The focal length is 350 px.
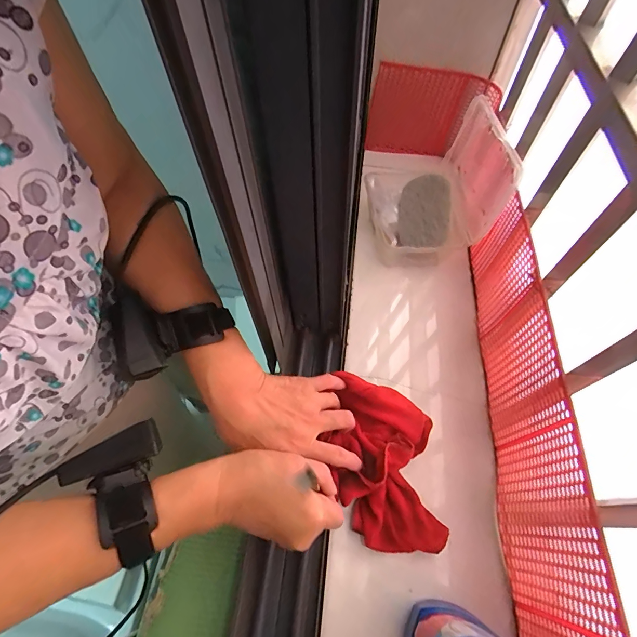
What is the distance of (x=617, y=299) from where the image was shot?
14.85 inches

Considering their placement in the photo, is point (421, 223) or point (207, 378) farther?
point (421, 223)

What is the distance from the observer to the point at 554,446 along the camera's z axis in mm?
327

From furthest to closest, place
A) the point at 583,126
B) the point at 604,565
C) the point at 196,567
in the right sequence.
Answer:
the point at 196,567 → the point at 583,126 → the point at 604,565

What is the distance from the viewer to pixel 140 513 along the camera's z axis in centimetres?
25.1

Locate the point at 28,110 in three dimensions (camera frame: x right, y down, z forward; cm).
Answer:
(-13.9, -10.0, 16.9)

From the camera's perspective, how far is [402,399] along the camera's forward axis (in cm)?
41.2

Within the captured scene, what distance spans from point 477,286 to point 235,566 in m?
0.497

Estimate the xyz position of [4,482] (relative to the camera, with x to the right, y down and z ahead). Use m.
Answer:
(-0.272, 0.142, 0.304)

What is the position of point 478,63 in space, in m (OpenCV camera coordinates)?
(0.254, -0.405, 0.557)

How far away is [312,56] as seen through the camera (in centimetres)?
19.6

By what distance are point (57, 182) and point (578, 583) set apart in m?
0.455

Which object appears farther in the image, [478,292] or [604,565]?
[478,292]

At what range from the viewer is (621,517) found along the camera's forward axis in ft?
0.836

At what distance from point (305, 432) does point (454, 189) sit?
18.79 inches

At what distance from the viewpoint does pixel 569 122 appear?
1.258 ft

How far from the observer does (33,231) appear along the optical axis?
0.622 ft

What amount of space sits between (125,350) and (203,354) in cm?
6.2

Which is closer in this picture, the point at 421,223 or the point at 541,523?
the point at 541,523

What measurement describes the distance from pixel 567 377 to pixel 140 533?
37.5cm

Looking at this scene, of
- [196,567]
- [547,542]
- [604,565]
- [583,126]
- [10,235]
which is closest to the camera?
[10,235]

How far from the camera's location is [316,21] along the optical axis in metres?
0.180

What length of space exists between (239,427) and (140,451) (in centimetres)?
8.0
